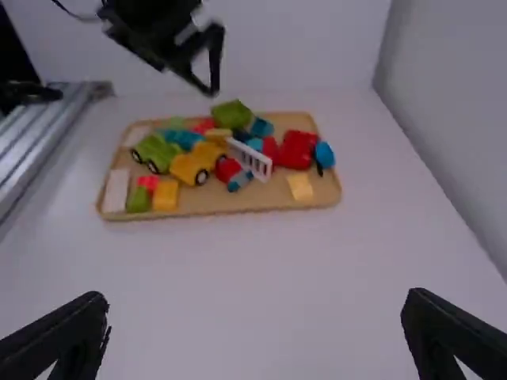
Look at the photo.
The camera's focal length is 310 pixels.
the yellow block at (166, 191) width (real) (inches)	1.4
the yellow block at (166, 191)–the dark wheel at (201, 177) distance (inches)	2.4
